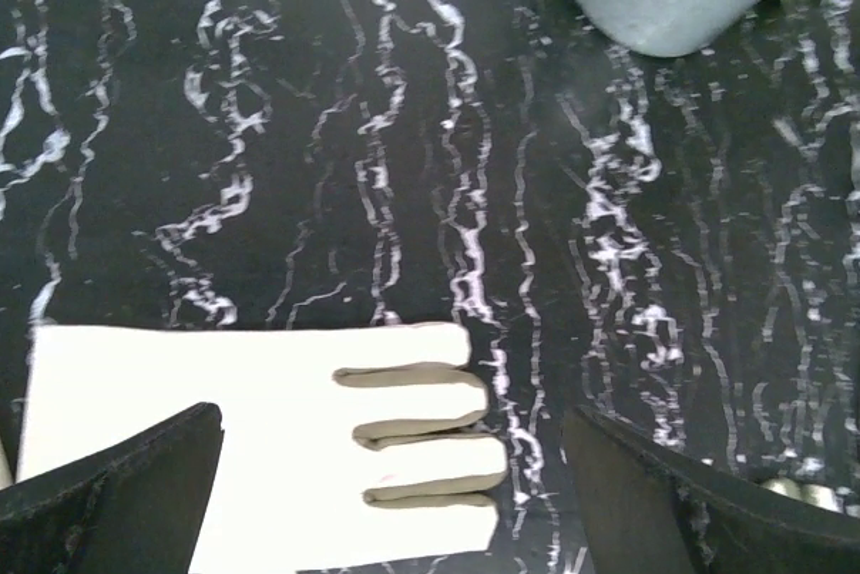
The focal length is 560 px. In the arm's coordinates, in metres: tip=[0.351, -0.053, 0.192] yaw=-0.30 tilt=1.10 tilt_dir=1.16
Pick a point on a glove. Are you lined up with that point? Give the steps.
Glove: pixel (339, 476)
Spot straight below the gripper: (326, 443)
Offset right in the image: about 0.008 m
Offset up in the image: about -0.019 m
Image right, in the arm's axes = (cos(yaw), sin(yaw)) = (cos(-0.30), sin(-0.30)) = (0.955, -0.296)
Image up, in the arm's axes = (-sin(yaw), cos(yaw)) = (0.296, 0.955)
Move = offset right * image right + offset up * image up = 0.008 * (0.955, -0.296) + (-0.019) * (0.296, 0.955) = (0.002, -0.021) m
New position = tip + move = (0.351, -0.053) + (0.002, -0.021) = (0.353, -0.074) m
Distance to move = sqrt(0.002^2 + (-0.021)^2) = 0.021 m
Lined up (within 0.02 m)? 0.021 >= 0.02, so no
